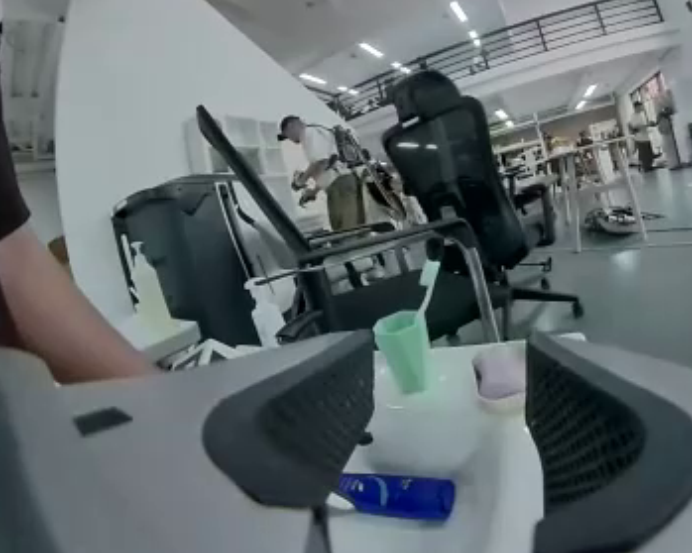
the point at <328, 84> observed depth	6.79 meters
the point at <470, 266> camera range	0.62 meters
further back: the point at <587, 177> or the point at <229, 242>	The point at <587, 177>
lens-to-point at <199, 10> distance	2.47 meters
3D dist the point at <203, 236> to the point at <478, 60>	6.07 meters
Euclidean the point at <470, 266>–the point at <229, 242>	1.26 meters
depth reading for the point at <203, 236>	1.44 meters
